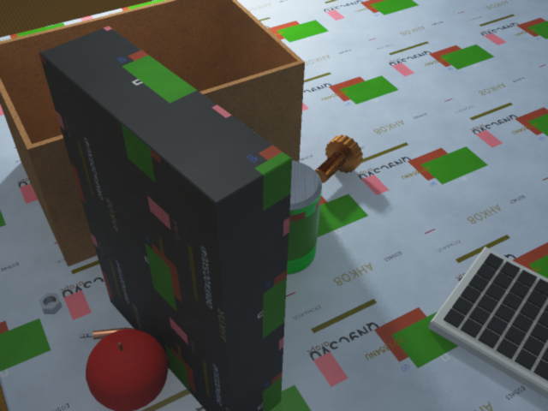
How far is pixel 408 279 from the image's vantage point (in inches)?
27.23

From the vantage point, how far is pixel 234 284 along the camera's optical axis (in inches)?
16.06

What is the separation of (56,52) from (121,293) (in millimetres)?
252

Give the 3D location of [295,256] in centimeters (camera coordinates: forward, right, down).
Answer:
(66.9, 2.3, 5.4)

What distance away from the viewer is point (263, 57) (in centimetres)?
75.9

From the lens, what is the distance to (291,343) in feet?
2.08

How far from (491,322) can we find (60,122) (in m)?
0.45

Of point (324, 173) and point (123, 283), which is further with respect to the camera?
point (324, 173)

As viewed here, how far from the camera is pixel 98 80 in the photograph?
426mm

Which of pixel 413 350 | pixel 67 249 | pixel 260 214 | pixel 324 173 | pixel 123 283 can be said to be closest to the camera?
pixel 260 214

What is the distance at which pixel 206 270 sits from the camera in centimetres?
40.5

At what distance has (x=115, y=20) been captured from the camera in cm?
75.3

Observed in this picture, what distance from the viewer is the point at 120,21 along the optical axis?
2.486 ft

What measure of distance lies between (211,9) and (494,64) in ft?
1.53

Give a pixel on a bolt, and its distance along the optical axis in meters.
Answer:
(340, 157), 0.784 meters

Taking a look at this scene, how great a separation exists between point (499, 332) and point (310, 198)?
231 millimetres

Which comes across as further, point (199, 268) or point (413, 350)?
point (413, 350)

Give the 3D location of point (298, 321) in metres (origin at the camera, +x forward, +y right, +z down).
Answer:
(0.651, 0.025, 0.120)
